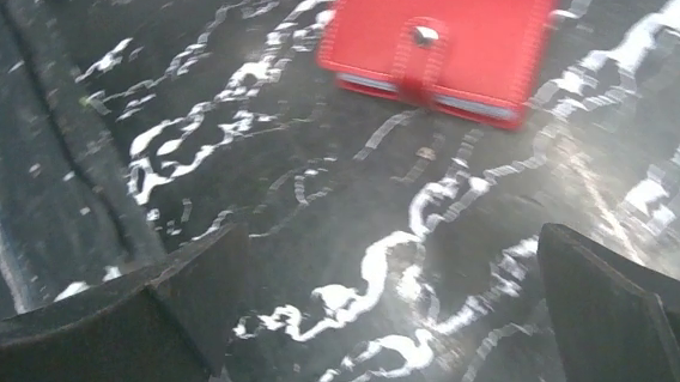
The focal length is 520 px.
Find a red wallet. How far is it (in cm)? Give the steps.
Pixel: (433, 38)
Edge pixels: (335, 6), (539, 57)
Size in pixels = sqrt((539 - 335)^2 + (57 - 6)^2) = 210 px
Physical size: about 10.3 cm
Distance = focal length * physical size / size in pixels = 520 * 10.3 / 210 = 25.5 cm
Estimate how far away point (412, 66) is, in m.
0.247
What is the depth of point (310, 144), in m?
0.293
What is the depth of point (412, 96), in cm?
26.1
